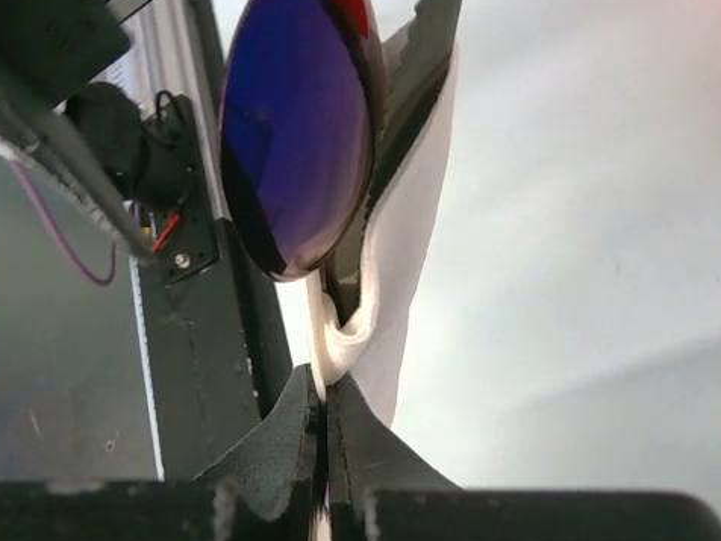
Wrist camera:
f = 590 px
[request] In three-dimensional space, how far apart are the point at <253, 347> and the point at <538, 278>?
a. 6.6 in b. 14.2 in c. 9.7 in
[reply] c.
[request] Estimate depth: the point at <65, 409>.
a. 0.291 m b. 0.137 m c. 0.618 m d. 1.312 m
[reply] c.
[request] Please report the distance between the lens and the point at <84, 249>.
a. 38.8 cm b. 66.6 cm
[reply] b.
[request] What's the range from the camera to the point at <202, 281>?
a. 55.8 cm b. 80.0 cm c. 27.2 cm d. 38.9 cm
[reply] a.
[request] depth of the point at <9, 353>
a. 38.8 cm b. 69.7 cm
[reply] b.
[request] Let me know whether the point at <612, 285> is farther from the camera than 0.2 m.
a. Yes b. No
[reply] a.
